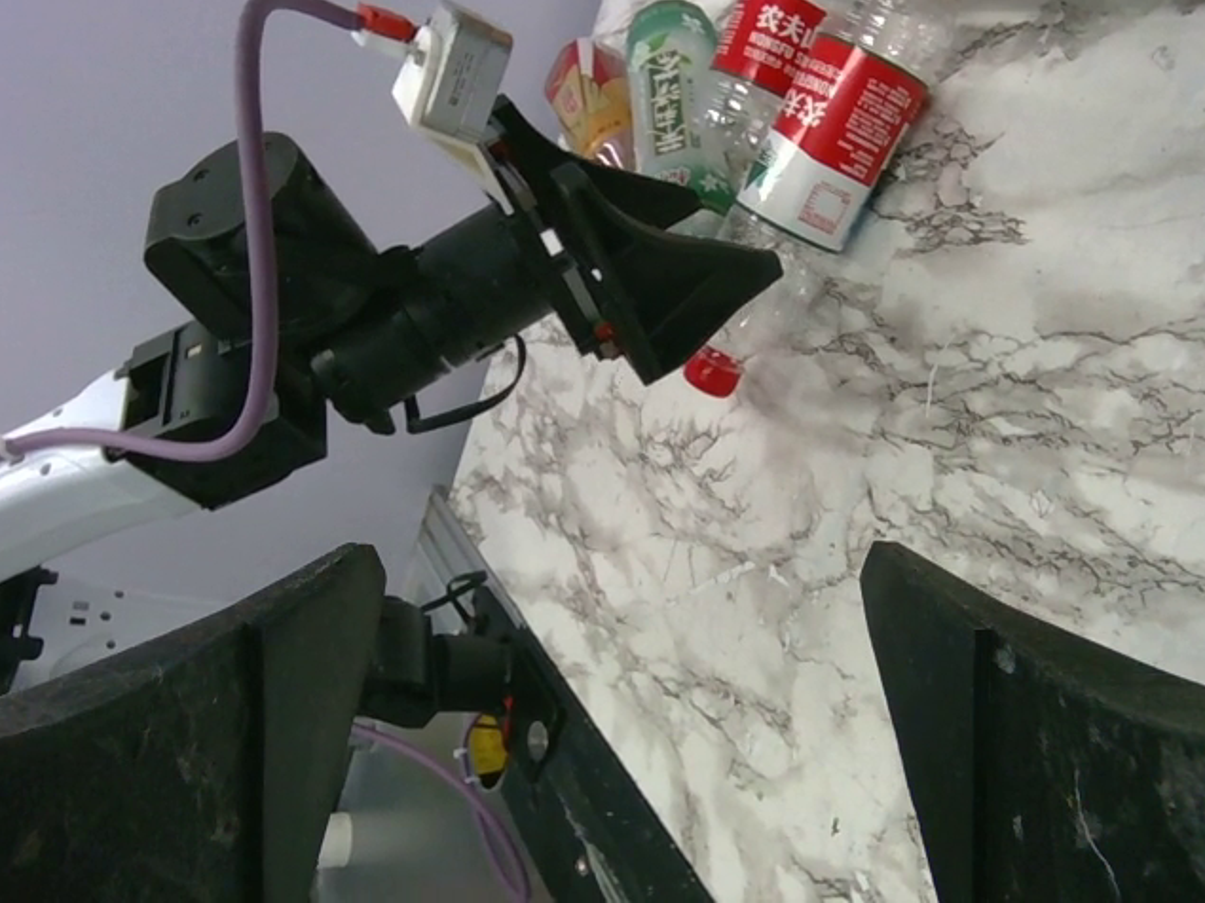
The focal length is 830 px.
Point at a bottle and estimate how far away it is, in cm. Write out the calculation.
Pixel: (881, 50)
Edges: (757, 159), (858, 216)
Size in pixels = sqrt((858 - 757)^2 + (216 - 159)^2) = 116 px
Actual size ≈ 5.9 cm
Depth = focal length * actual size / size in pixels = 830 * 5.9 / 116 = 42.2 cm
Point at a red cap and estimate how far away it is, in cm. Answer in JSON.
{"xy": [706, 380], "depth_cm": 46.9}
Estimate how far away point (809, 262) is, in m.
0.474
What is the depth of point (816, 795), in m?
0.405
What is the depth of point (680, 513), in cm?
53.7
